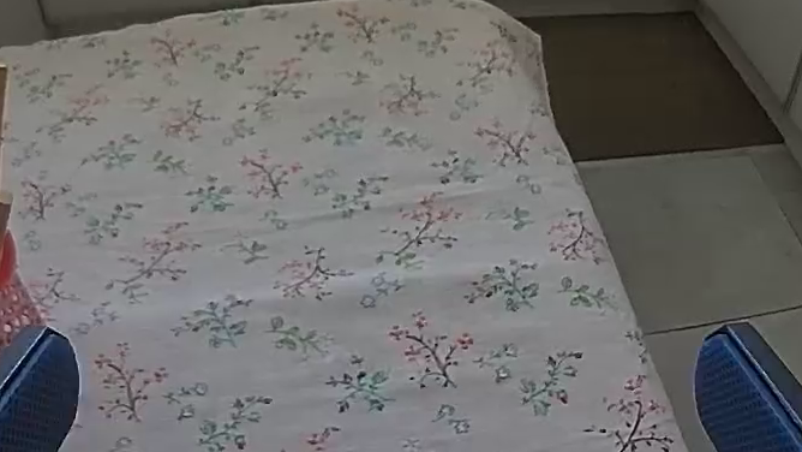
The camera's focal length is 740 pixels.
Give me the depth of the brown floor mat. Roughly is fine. 1.22 m
